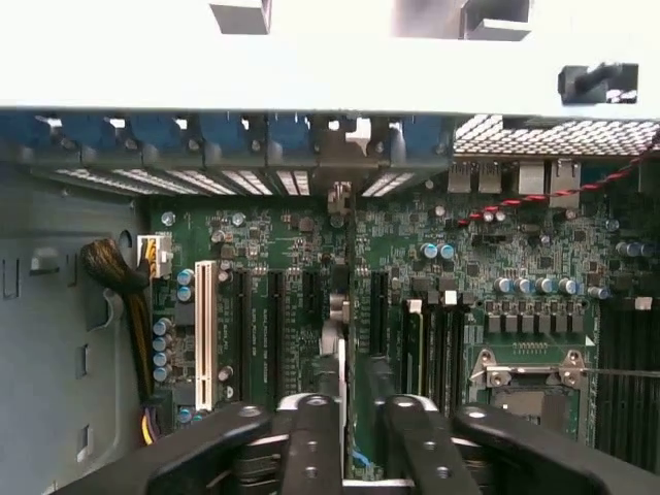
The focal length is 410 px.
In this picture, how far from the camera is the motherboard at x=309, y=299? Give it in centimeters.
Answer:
23.4
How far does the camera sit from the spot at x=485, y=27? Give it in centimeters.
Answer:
22.2
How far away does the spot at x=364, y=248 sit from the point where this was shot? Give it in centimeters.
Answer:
24.4
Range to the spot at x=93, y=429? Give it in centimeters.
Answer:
19.3
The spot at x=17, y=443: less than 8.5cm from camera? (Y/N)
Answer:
N.
